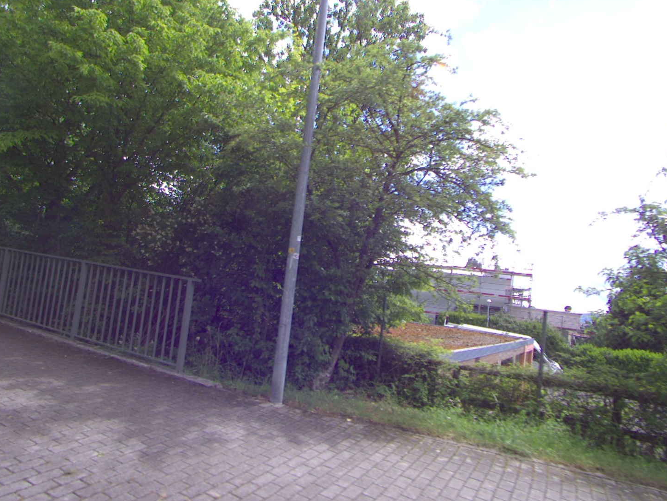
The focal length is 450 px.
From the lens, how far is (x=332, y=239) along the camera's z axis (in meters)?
5.96

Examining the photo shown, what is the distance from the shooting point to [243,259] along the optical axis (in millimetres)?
6541

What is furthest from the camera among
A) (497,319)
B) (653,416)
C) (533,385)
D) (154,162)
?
(497,319)

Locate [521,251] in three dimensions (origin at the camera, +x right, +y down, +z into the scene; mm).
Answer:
(2181, 15, 5408)

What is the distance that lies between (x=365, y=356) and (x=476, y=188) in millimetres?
2912

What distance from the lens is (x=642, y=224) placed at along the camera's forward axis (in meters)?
5.86

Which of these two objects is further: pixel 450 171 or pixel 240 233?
pixel 240 233

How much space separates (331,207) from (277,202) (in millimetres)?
882

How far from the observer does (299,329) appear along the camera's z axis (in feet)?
21.1

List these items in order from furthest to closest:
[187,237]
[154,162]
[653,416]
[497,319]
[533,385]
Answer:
[497,319] > [154,162] > [187,237] > [533,385] > [653,416]

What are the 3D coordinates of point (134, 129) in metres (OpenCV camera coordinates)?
(-3.13, -1.82, 7.09)

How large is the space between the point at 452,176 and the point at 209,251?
138 inches

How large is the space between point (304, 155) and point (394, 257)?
2.84 metres

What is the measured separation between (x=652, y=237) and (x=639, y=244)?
0.67 ft

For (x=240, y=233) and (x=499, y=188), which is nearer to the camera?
(x=499, y=188)

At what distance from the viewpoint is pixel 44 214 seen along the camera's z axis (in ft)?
27.1

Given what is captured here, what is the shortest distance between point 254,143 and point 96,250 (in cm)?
469

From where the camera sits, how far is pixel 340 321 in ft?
20.7

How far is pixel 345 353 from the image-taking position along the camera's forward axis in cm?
677

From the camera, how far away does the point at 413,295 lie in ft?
23.3

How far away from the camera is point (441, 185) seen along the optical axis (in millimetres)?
6405

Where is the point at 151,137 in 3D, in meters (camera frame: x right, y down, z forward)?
(-3.37, -2.00, 8.33)

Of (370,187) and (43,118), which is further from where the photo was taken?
(43,118)
